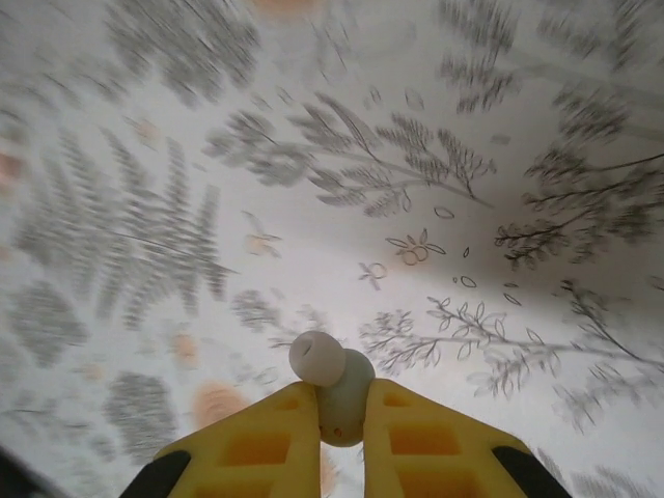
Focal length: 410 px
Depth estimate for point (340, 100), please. 5.4 inches
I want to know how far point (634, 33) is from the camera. 4.0 inches
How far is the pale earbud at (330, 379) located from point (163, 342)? 5.5 inches
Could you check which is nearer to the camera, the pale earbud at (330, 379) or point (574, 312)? The pale earbud at (330, 379)
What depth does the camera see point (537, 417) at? 5.0 inches
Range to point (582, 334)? 4.7 inches
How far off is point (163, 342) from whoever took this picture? 7.8 inches
